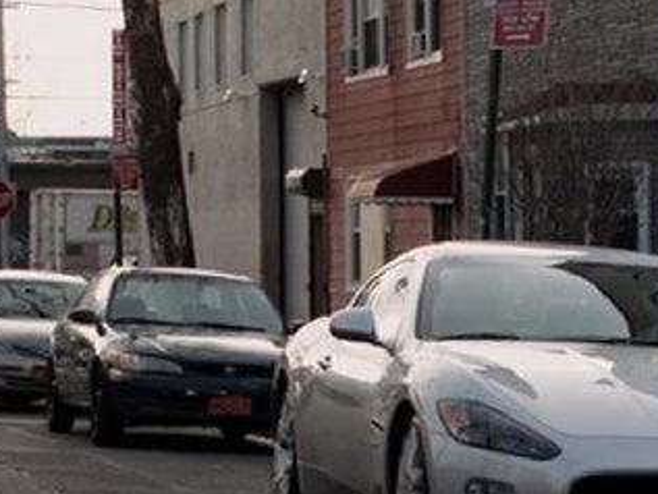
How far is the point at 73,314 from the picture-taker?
22.3 metres

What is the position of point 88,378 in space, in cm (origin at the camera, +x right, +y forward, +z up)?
(-199, 2145, -109)

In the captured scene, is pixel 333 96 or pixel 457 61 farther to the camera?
pixel 333 96

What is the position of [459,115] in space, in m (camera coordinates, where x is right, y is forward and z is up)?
(1.64, 32.58, 1.65)

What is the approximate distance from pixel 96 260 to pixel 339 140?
15005 mm

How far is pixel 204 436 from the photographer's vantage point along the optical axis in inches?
910

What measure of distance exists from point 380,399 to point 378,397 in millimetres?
49

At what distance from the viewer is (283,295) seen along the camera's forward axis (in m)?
44.6

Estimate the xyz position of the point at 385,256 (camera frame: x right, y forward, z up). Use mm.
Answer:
(793, 36658, -132)

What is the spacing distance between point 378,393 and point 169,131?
22567 millimetres

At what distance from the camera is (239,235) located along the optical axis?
152ft

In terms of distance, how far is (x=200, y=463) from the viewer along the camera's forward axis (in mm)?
19392

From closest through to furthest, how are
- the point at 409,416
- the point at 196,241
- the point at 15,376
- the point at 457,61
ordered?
the point at 409,416
the point at 15,376
the point at 457,61
the point at 196,241

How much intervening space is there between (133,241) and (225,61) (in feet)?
25.9

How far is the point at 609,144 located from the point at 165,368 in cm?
513

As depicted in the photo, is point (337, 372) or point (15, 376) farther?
point (15, 376)

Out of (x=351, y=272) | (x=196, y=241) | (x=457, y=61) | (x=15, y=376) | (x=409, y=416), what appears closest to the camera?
(x=409, y=416)

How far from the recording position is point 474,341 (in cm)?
1187

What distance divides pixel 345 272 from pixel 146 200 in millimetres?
5184

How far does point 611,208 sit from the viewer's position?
74.8ft

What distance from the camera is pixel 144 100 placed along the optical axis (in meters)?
34.1

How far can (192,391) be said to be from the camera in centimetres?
2046

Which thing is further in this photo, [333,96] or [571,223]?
[333,96]
